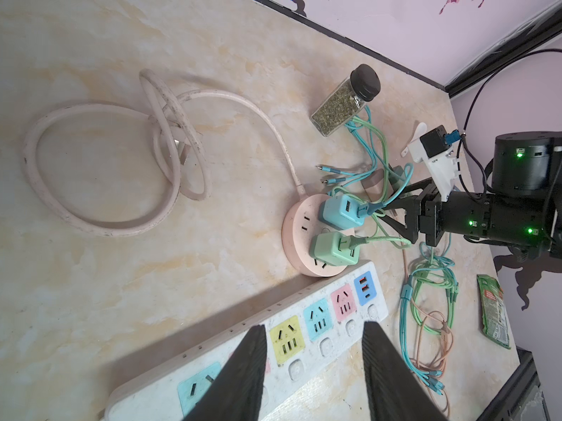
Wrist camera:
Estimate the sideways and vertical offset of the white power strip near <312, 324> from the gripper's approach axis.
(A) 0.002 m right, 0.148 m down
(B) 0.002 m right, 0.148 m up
(A)
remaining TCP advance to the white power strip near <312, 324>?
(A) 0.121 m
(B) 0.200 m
(A)
